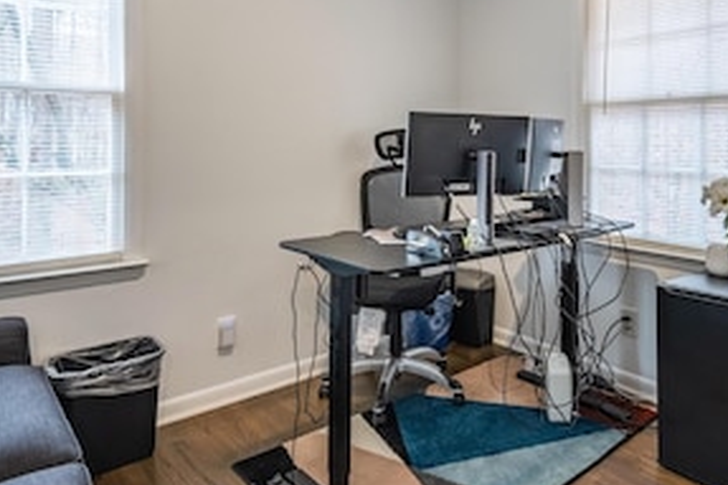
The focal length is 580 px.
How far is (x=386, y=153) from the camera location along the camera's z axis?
3.38 metres

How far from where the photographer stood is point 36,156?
2.58 m

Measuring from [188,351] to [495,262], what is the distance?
6.20 feet

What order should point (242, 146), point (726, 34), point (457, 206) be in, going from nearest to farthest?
1. point (726, 34)
2. point (242, 146)
3. point (457, 206)

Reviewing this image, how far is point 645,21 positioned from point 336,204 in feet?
6.41

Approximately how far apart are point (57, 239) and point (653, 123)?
2830 mm

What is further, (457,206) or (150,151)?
(457,206)

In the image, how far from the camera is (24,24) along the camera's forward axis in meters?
2.45

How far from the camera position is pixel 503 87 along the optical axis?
3.49 meters

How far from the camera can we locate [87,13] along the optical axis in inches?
101

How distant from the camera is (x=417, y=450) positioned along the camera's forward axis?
2.59 m

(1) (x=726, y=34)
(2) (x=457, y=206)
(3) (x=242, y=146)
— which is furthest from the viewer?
(2) (x=457, y=206)

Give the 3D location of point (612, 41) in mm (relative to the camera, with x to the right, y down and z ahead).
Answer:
(1362, -1096, 2877)

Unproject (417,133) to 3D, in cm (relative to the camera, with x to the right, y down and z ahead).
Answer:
(22, -43, 217)

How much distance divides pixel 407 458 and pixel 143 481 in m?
1.00

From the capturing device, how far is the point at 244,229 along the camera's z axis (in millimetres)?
3075

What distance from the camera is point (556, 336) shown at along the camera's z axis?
3.32m

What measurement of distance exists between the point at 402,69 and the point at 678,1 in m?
1.63

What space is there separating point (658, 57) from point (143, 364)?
2740mm

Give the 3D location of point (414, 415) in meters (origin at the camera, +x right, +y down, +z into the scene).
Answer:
(0.27, 0.77, 2.89)

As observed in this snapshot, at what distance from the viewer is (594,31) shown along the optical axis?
2.95 metres

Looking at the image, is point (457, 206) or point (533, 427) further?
point (457, 206)
